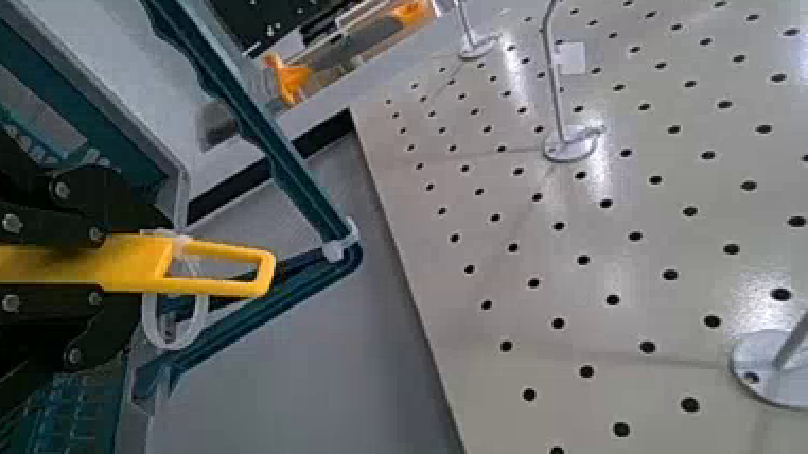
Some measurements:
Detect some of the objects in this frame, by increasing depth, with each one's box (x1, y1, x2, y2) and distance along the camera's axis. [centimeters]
1. metal pegboard hook: [732, 314, 808, 409]; 18.3 cm
2. metal pegboard hook: [541, 0, 604, 163]; 30.2 cm
3. metal pegboard hook: [456, 0, 498, 59]; 42.7 cm

